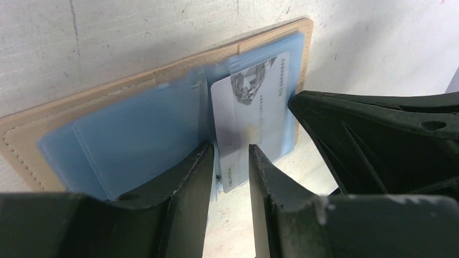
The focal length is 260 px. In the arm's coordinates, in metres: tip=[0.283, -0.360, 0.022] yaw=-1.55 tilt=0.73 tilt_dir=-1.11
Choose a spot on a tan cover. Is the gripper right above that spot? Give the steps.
Tan cover: at (16, 130)
Where the gripper would land: (223, 143)
Error right in the picture: about -0.084 m
Error up in the picture: about 0.044 m
Picture right, in the arm's axes = (cos(yaw), sin(yaw)) = (cos(-1.55), sin(-1.55)) = (0.021, -1.000)
Picture up, in the arm's axes = (-sin(yaw), cos(yaw)) = (1.000, 0.021)
Move = error right * picture right + error up * picture up = -0.084 * (0.021, -1.000) + 0.044 * (1.000, 0.021) = (0.042, 0.085) m
Goal = tip + move = (0.283, -0.360) + (0.042, 0.085) = (0.325, -0.275) m
Length of the move = sqrt(0.042^2 + 0.085^2) = 0.095 m
Lined up (within 0.02 m)? 0.095 >= 0.02, so no
